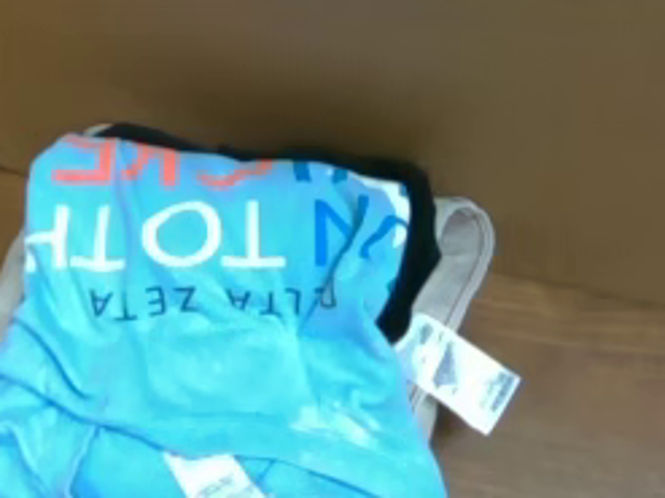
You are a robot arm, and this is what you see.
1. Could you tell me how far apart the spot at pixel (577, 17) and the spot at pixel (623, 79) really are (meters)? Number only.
0.044
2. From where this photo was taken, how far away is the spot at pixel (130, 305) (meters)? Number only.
0.415
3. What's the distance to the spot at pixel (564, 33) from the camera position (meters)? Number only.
0.388
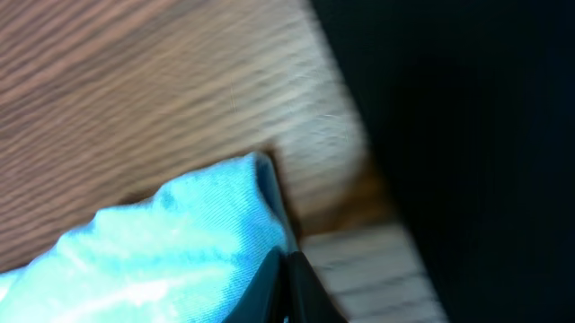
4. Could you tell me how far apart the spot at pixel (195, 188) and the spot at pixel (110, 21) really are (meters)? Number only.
0.073
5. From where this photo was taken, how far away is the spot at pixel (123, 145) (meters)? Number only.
0.121
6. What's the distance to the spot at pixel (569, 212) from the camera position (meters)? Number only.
0.083
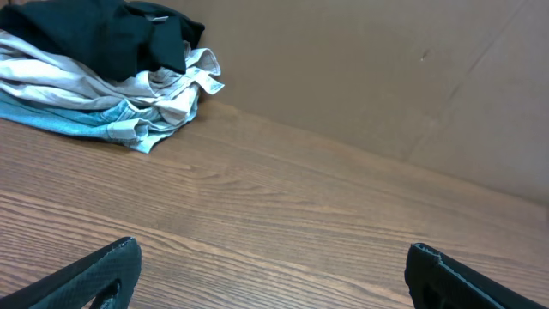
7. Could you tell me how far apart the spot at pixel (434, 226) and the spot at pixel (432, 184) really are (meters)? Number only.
0.166
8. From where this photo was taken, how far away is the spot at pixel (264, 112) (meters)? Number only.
0.615
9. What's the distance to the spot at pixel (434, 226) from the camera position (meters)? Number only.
0.465
